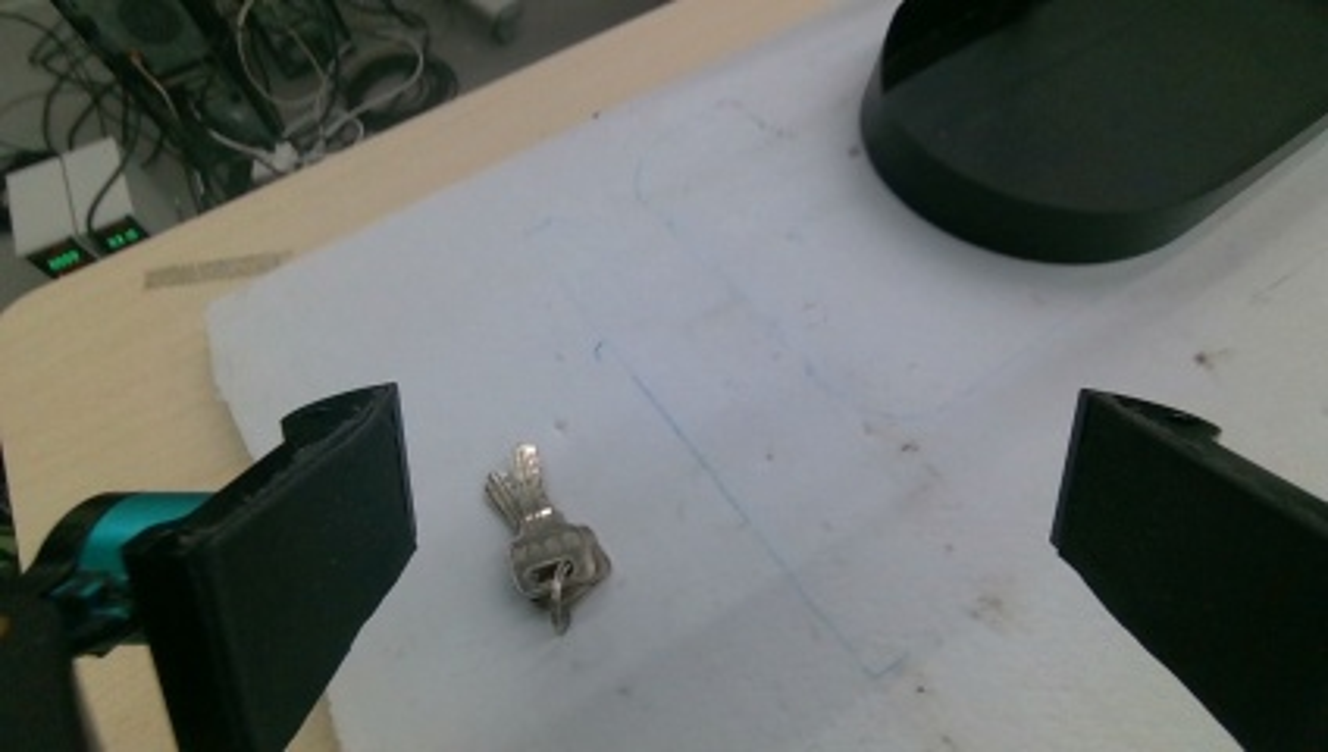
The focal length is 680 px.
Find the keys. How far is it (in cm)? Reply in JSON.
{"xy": [543, 531], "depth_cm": 21.3}
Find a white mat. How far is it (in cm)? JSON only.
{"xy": [815, 471], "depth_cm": 22.7}
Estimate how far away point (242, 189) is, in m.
1.187
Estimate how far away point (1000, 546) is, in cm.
21.2
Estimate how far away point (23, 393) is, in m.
0.276
